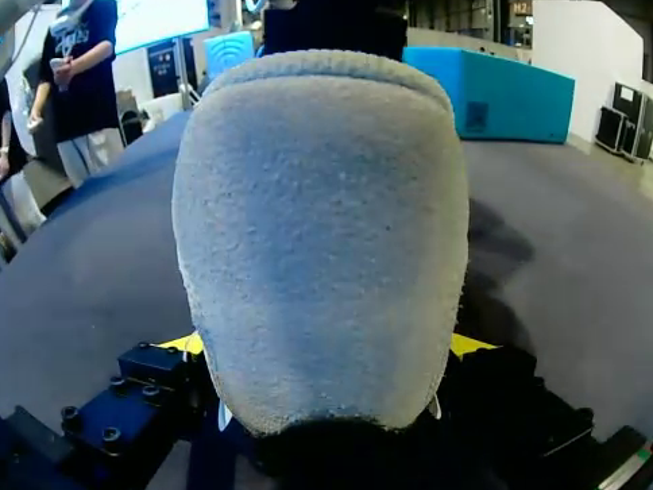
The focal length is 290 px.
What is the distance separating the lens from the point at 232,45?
2.432 m

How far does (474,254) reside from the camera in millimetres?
181

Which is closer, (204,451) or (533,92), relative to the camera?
(204,451)

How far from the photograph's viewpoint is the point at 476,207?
0.755 ft

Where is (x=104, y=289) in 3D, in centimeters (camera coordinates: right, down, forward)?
(-16.9, 3.7, 16.7)

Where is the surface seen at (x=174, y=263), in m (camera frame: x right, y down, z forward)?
(-0.112, 0.015, 0.189)

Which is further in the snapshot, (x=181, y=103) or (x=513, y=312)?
(x=181, y=103)

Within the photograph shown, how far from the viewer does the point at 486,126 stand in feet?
1.212

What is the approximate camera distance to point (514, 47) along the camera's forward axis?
4001 millimetres

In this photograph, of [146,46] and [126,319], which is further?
[146,46]

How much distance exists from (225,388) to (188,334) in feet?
0.301

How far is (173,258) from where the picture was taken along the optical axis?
0.194 meters

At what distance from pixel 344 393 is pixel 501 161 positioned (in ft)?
1.214

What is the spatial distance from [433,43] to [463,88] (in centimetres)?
650.5

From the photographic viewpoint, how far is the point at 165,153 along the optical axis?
42.2cm

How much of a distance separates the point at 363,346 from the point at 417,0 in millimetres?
7771

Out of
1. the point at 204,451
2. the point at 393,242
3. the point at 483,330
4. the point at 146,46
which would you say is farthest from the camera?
the point at 146,46

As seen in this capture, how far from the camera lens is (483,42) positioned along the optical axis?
440.5 centimetres

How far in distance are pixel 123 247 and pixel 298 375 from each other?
0.233 meters

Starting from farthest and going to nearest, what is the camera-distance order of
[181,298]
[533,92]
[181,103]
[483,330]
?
[181,103], [533,92], [181,298], [483,330]

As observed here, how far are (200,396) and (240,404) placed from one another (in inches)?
1.03

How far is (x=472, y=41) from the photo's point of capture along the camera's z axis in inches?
177.00

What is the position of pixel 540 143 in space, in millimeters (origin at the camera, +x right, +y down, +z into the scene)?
(393, -179, 388)
